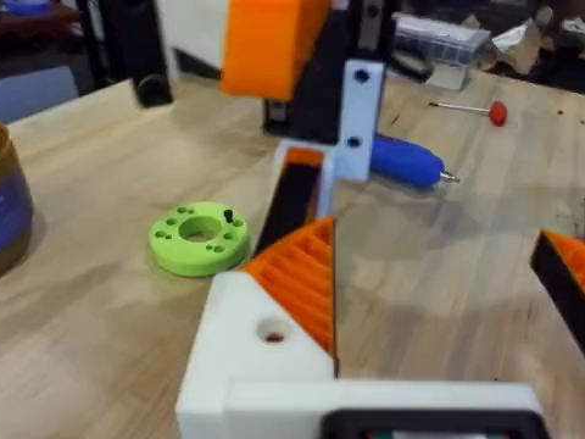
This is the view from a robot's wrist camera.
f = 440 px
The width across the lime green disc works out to 8.7 cm.
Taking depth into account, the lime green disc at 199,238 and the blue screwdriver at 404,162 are 24.5 cm apart.
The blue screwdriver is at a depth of 51.5 cm.
